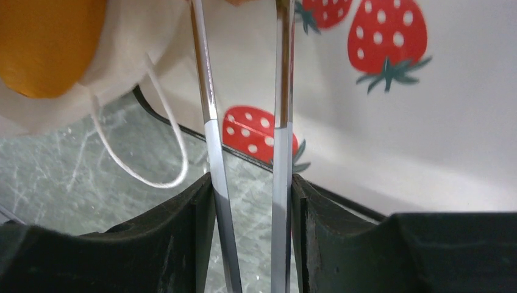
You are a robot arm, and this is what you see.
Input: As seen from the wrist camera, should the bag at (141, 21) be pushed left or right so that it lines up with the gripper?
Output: right
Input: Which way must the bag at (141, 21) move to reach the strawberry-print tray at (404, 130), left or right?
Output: right
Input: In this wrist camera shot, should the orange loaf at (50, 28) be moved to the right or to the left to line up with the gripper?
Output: right
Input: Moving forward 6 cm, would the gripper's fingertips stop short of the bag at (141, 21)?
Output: yes
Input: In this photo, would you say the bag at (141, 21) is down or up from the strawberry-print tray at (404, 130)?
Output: up
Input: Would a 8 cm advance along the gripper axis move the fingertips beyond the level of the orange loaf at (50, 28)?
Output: no
